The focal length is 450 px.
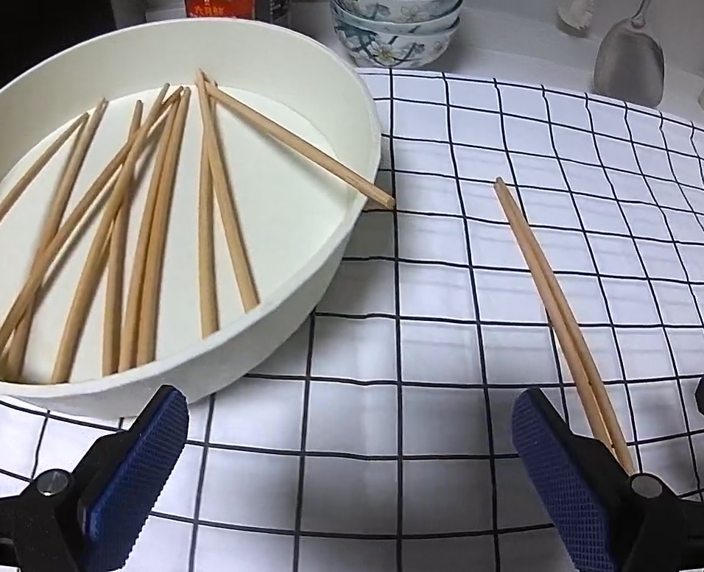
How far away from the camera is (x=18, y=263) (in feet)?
0.730

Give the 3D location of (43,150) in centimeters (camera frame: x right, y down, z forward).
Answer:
(-23.7, -10.2, 27.6)

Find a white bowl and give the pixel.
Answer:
[322, 249]

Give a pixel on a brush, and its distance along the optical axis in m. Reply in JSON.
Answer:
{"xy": [579, 2], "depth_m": 0.375}

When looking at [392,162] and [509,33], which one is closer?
[392,162]

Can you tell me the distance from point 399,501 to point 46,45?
1.633ft

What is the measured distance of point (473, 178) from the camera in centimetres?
31.8

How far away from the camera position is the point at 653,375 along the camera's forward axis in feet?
0.778

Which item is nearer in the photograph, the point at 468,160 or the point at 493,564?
the point at 493,564

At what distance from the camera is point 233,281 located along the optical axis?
0.228m

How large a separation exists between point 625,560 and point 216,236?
23.4 centimetres

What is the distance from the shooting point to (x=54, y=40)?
13.04 inches

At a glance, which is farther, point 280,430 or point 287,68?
point 287,68

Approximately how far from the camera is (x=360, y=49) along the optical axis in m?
0.353

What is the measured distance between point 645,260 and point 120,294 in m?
0.351

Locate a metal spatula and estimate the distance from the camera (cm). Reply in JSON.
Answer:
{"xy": [631, 54], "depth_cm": 34.8}

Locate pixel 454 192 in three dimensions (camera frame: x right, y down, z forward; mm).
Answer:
(72, -65, 307)

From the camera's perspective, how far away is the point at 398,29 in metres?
0.323

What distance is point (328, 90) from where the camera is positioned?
0.268 metres

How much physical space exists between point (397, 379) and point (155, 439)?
0.503 feet
